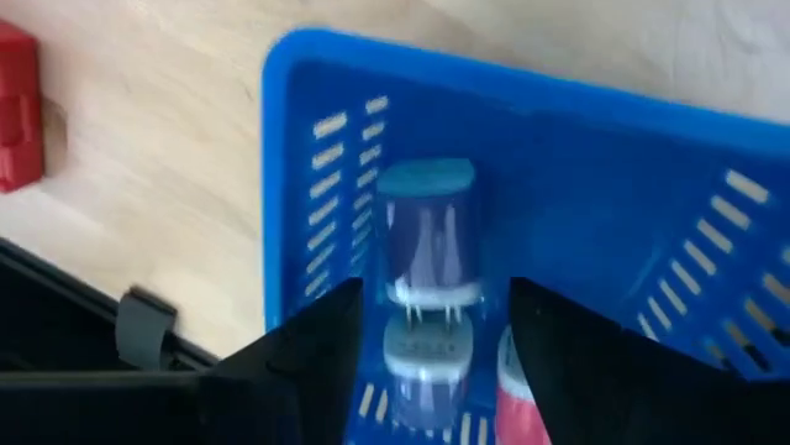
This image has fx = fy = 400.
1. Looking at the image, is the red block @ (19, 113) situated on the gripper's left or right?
Left
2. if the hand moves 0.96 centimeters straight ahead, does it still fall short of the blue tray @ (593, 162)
Yes
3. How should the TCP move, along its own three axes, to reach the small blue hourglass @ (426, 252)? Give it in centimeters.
Left by 0.3 centimeters, then up by 1.2 centimeters, then back by 0.1 centimeters
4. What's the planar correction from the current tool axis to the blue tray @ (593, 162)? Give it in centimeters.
Right by 4.7 centimeters, then up by 3.1 centimeters
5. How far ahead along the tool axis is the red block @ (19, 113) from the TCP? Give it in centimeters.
5.7 centimeters
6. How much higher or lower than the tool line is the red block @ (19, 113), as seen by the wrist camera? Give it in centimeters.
Up by 4.2 centimeters
